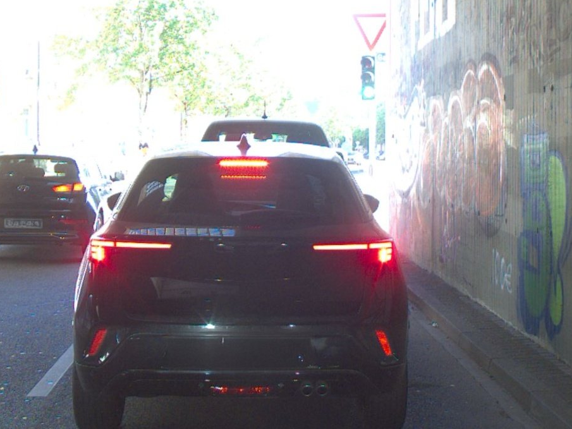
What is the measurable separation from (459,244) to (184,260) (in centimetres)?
627

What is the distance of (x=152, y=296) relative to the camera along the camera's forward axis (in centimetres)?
510

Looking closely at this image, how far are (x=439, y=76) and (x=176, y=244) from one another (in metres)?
7.29

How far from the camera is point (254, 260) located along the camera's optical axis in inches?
196

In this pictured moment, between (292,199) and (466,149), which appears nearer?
(292,199)

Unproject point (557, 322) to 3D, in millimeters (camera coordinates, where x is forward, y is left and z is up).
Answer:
(7355, -1941, -733)

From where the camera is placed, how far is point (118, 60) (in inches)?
2108

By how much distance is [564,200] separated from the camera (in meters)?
7.16

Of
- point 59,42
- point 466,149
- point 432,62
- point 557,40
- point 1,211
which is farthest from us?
point 59,42

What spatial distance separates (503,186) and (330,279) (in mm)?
4198

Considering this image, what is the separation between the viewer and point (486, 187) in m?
9.49

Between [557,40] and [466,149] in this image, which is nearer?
[557,40]

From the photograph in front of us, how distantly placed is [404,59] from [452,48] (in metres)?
3.39

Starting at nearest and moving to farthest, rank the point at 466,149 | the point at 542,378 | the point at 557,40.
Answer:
the point at 542,378
the point at 557,40
the point at 466,149

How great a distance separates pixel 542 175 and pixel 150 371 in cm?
390

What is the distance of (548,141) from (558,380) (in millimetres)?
1783

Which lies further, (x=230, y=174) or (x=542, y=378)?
(x=542, y=378)

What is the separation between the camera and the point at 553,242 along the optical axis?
7408mm

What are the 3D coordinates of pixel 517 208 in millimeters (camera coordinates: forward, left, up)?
(8420, -1910, 50)

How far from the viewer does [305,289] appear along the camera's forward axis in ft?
16.5

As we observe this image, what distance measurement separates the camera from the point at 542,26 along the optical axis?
7649 mm

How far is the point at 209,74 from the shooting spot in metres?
60.8

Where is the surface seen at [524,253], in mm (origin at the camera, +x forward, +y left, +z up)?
(8219, -1916, -297)
